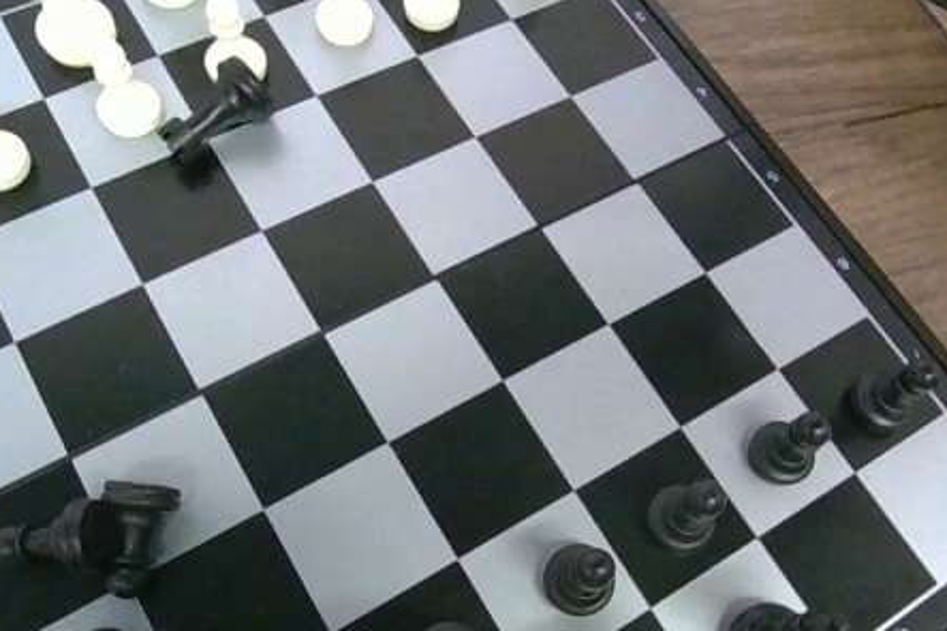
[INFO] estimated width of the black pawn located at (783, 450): 1.4 cm
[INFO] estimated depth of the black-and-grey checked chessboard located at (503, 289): 21.3 cm
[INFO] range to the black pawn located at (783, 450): 19.5 cm
